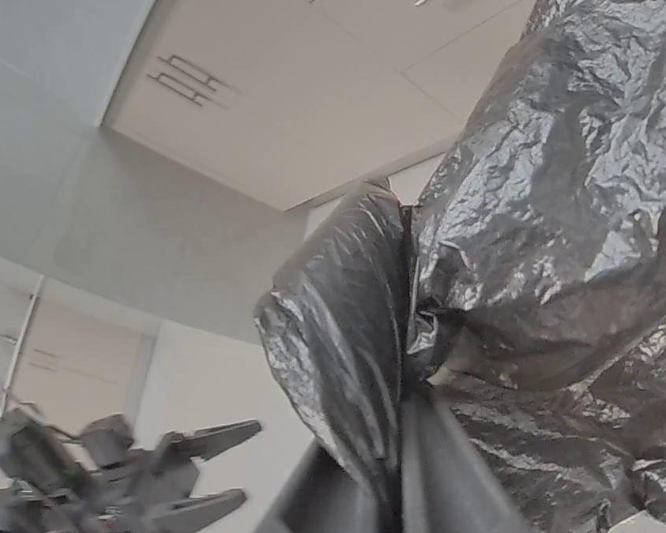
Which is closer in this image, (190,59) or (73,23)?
(190,59)

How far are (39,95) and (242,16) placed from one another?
0.758 m

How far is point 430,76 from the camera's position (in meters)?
0.709

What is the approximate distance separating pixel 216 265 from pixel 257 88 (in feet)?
2.037

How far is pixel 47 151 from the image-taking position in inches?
39.16

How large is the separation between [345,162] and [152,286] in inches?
25.69

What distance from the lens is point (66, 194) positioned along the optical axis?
102.5 centimetres

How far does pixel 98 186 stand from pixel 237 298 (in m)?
0.534

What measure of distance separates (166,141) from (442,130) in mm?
790

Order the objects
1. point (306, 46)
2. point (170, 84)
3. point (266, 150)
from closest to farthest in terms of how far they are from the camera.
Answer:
point (306, 46) < point (170, 84) < point (266, 150)

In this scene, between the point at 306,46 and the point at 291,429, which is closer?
the point at 306,46

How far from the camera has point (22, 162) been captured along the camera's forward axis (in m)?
0.949

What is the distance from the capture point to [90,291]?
41.21 inches

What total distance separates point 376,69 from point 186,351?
69.03 inches

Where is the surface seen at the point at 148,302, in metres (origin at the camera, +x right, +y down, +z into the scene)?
(-0.523, 0.115, 1.146)

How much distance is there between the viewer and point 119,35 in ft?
3.678

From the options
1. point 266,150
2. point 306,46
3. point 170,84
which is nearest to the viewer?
point 306,46

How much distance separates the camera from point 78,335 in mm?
2215

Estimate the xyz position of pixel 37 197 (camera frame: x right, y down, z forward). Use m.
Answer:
(-0.796, -0.142, 0.974)

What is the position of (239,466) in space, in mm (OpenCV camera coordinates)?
(-317, 677, 1360)

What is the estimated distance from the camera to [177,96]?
0.915 metres

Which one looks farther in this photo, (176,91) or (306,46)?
(176,91)

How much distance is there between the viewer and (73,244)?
102.9 centimetres
